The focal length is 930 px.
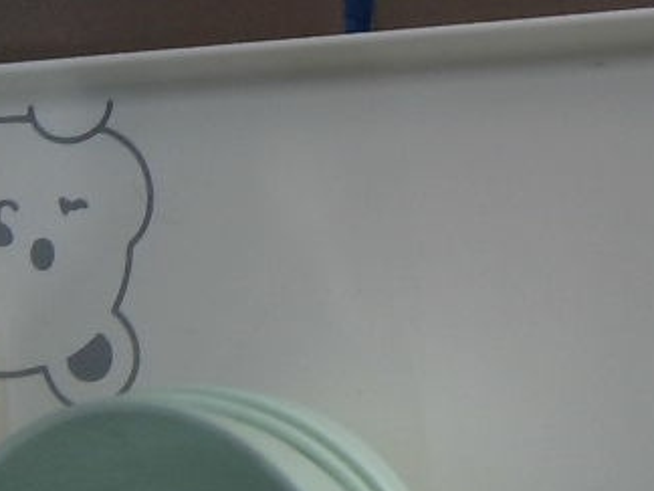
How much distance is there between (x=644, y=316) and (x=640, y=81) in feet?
0.218

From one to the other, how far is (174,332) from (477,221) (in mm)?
102

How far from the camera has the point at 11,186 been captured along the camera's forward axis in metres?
0.320

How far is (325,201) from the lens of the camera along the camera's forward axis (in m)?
0.286

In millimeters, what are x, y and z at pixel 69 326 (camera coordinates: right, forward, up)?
(-82, 313, -26)

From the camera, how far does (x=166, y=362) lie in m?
0.302

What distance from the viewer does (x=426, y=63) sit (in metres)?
0.275

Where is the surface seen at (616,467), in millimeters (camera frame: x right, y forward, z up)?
(81, 259, -62)

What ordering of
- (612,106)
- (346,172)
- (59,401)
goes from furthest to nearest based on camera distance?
(59,401) → (346,172) → (612,106)

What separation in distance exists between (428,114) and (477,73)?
0.061ft

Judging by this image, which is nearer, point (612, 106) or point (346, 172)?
point (612, 106)

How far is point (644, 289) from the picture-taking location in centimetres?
25.6

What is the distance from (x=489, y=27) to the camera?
0.267m

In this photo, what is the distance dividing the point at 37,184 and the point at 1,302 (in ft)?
0.132

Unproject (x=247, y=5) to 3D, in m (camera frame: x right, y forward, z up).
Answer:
(-0.025, 0.295, 0.076)

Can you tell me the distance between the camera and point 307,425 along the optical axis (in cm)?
27.9

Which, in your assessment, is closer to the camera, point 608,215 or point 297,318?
point 608,215

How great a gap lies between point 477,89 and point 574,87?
28 mm

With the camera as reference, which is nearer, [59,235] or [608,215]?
[608,215]

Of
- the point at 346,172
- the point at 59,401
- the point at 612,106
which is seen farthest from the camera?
the point at 59,401

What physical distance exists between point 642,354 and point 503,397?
42mm

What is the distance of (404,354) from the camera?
0.278 m

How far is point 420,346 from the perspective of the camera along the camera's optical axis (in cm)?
27.7
